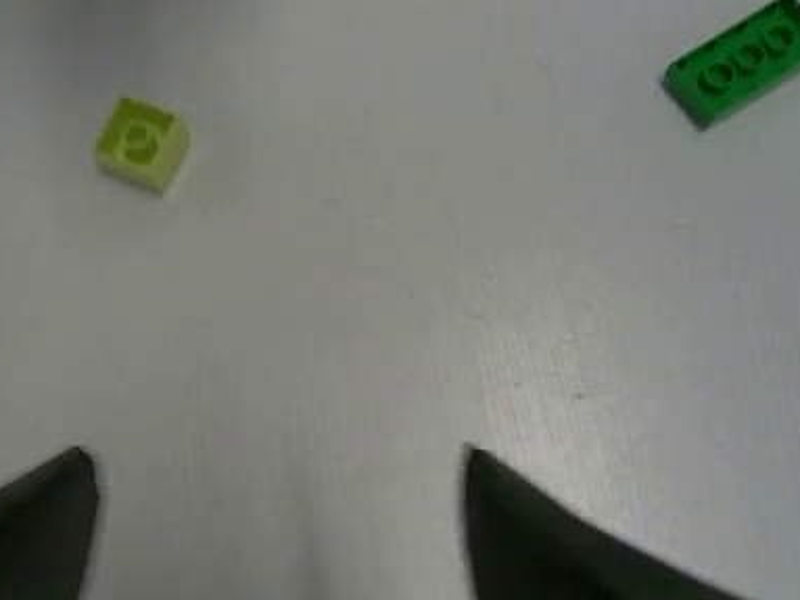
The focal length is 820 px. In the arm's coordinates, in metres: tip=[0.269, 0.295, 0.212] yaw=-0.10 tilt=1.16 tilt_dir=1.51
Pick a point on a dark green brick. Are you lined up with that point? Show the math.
Dark green brick: at (780, 40)
Spot straight below the gripper: (344, 544)
Offset right in the image ≈ 0.197 m
Offset up in the image ≈ 0.218 m
Image right, in the arm's axes = (cos(yaw), sin(yaw)) = (cos(-0.10), sin(-0.10)) = (0.995, -0.100)
Image up, in the arm's axes = (-sin(yaw), cos(yaw)) = (0.100, 0.995)
Move = offset right * image right + offset up * image up = 0.197 * (0.995, -0.100) + 0.218 * (0.100, 0.995) = (0.218, 0.197) m
New position = tip + move = (0.269, 0.295) + (0.218, 0.197) = (0.487, 0.492) m
Length of the move = sqrt(0.218^2 + 0.197^2) = 0.294 m
Lined up (within 0.02 m)? 0.294 >= 0.02, so no
